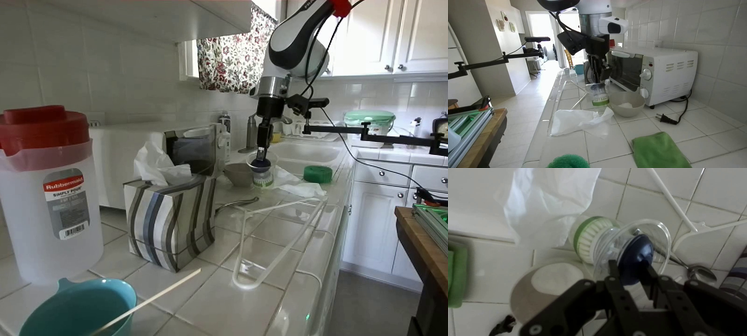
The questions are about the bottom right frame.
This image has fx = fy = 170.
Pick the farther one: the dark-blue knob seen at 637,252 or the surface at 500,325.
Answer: the surface at 500,325
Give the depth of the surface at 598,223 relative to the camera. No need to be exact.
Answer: 21 centimeters
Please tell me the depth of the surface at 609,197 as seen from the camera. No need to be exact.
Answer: 24 centimeters
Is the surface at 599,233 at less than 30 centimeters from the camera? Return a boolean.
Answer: true
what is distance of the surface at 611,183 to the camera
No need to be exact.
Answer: 24 centimeters
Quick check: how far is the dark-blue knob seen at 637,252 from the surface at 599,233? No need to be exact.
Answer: 6 centimeters
